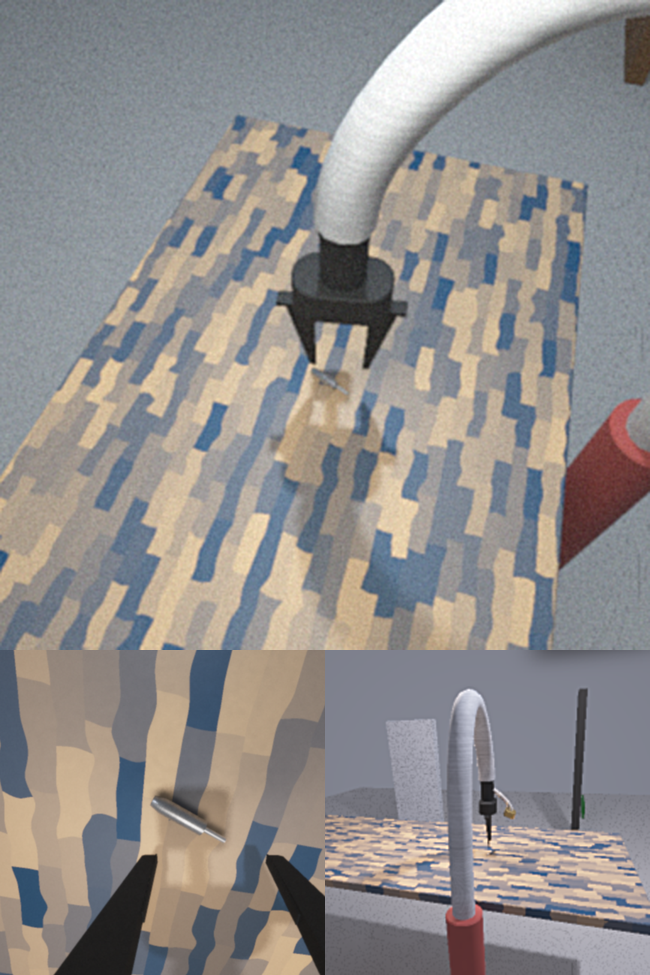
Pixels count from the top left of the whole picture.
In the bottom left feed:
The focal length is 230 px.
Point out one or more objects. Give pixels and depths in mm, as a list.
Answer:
- plug (183, 817): 146 mm

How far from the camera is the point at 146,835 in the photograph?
0.545 ft

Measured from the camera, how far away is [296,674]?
0.119 metres

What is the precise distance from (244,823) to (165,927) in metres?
0.116

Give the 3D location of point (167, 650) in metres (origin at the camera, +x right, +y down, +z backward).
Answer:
(0.003, -0.083, -0.122)

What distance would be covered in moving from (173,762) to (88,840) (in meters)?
0.083

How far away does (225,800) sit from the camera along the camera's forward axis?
0.491ft

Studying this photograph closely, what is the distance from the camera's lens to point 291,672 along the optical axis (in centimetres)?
11.9

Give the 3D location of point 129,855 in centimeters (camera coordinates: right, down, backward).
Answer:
(-2.4, 3.2, -17.4)

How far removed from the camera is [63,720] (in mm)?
142

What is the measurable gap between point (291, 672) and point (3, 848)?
0.219 metres

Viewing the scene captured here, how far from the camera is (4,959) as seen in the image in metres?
0.235

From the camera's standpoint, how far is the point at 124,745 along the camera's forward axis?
144 millimetres

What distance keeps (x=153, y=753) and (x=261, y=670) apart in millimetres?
72

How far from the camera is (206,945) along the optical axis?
20.4 centimetres
